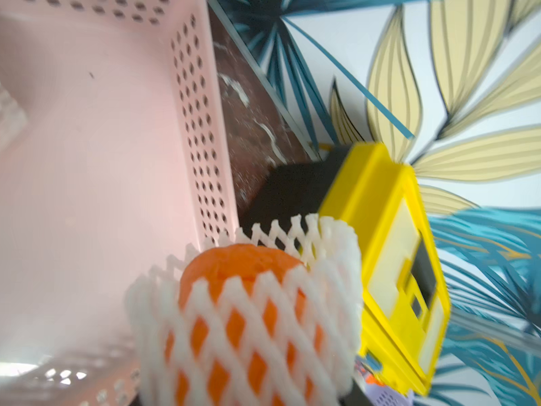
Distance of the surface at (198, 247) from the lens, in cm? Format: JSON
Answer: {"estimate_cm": 27.6}
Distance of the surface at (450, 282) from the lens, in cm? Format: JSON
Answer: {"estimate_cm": 62.7}
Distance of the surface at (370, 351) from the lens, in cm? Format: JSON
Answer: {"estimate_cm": 26.6}
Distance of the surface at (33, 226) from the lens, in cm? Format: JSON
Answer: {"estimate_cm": 17.2}
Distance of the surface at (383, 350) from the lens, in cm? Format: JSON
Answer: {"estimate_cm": 23.1}
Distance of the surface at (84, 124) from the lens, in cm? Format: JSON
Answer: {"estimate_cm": 18.8}
